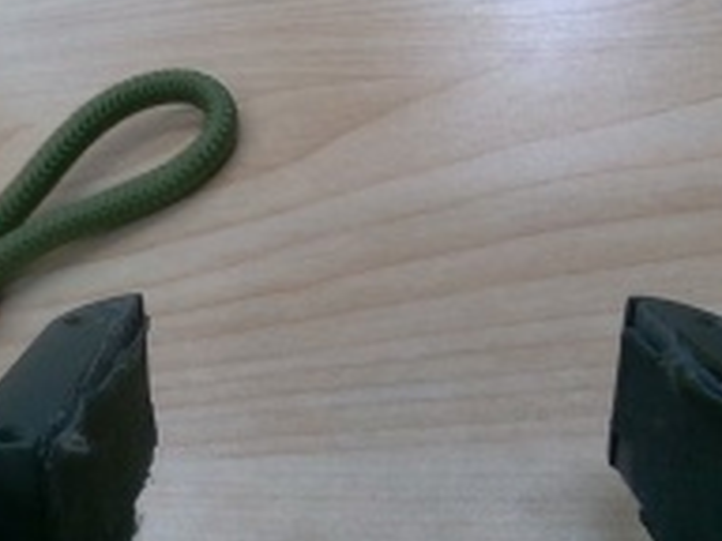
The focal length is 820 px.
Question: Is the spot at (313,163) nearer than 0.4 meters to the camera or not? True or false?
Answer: true

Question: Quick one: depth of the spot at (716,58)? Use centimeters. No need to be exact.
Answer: 17 centimeters

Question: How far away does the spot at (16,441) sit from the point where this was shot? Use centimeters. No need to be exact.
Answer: 7 centimeters

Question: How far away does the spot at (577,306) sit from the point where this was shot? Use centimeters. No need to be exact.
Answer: 14 centimeters

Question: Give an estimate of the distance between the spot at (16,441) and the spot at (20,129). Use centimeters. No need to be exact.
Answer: 14 centimeters

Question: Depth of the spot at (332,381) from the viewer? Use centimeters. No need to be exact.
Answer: 14 centimeters

